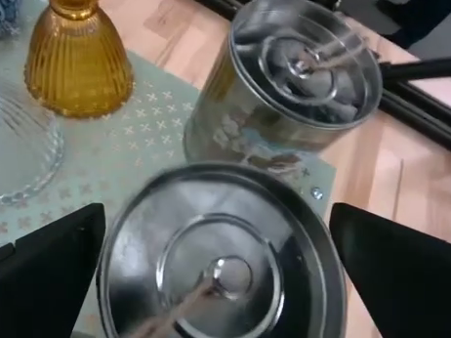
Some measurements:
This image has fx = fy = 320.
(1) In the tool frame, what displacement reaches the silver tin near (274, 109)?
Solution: 1.0 inches to the right, 1.2 inches up, 1.7 inches forward.
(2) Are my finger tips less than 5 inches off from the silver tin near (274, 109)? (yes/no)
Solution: Yes.
